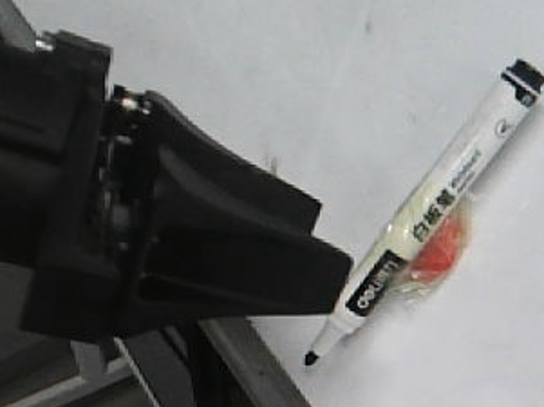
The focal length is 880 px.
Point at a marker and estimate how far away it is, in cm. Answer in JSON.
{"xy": [508, 104], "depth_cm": 30.4}
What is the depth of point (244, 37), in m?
0.428
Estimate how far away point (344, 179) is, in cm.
37.4
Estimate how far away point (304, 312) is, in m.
0.275
